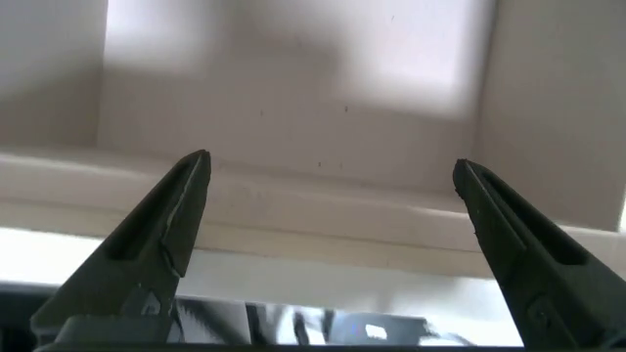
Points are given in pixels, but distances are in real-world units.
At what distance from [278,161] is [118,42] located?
15.0 centimetres

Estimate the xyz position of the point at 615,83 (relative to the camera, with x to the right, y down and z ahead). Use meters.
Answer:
(0.160, -0.048, 0.166)

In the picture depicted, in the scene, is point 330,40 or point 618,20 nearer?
point 618,20

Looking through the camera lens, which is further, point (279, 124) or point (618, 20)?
point (279, 124)

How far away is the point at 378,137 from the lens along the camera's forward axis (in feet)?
0.884

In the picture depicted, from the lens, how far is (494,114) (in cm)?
25.9

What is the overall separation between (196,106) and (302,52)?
94mm

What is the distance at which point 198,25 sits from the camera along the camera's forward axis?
0.792 ft

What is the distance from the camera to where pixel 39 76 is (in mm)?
182

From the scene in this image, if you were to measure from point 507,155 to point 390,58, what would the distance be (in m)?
0.118

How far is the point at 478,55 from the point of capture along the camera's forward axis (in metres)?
0.267

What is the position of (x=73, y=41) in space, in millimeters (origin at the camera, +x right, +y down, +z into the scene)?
(-154, -87, 205)

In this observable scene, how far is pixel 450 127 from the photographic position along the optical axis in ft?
0.901

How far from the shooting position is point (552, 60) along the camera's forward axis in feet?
0.686

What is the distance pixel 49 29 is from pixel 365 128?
219 mm

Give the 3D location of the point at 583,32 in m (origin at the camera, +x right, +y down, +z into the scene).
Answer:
(0.162, -0.085, 0.189)

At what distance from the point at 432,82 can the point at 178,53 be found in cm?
20.6

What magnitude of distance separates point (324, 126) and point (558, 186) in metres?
0.164

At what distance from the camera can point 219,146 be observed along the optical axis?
0.257 m

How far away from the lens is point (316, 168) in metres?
0.267
